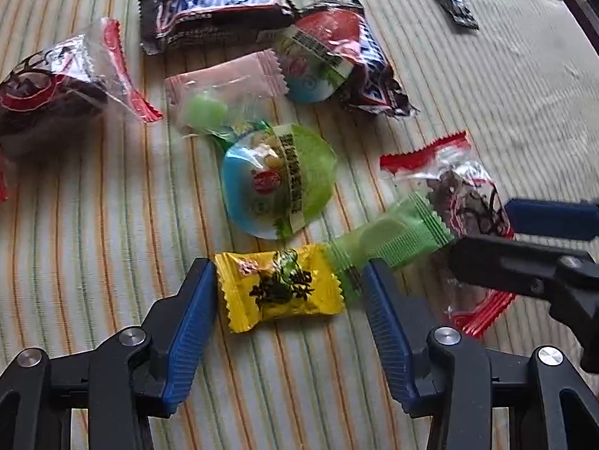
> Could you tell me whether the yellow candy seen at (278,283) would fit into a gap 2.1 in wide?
Yes
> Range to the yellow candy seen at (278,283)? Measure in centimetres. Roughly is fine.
About 12 cm
